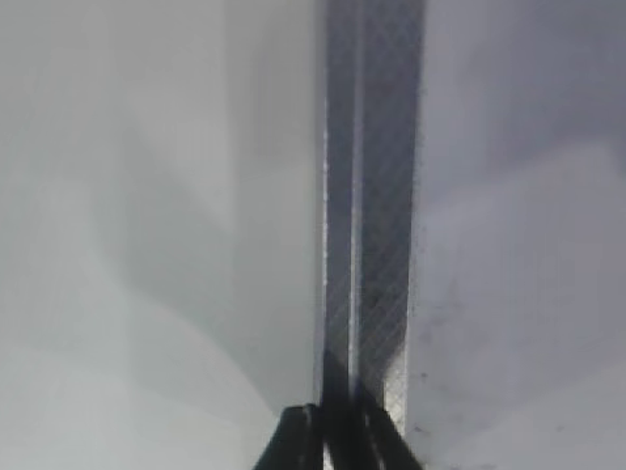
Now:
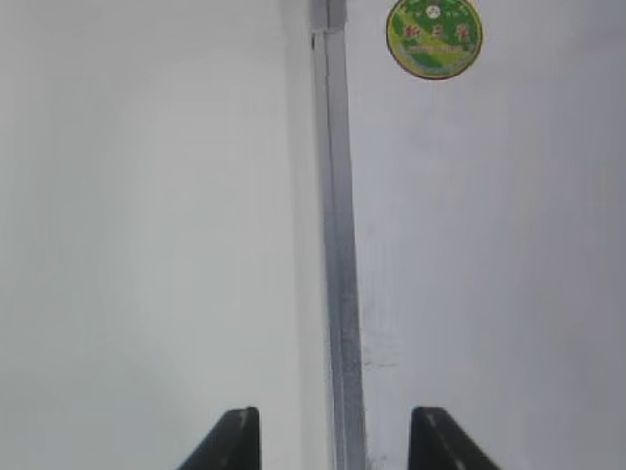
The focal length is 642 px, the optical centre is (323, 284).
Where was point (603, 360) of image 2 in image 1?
out of view
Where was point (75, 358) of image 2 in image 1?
out of view
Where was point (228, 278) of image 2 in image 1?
[70, 194]
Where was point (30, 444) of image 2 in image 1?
out of view
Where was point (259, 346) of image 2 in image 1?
[164, 376]
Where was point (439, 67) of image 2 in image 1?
out of view
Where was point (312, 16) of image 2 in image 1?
out of view
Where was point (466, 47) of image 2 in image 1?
out of view
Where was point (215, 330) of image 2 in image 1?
[42, 334]
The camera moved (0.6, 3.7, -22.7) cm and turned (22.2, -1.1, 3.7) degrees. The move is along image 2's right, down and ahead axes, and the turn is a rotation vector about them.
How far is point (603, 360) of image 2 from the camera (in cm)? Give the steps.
In image 1: out of view, so can't triangulate
Estimated depth: about 35.1 cm
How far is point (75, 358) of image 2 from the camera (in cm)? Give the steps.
In image 1: out of view, so can't triangulate
Estimated depth: about 33.7 cm
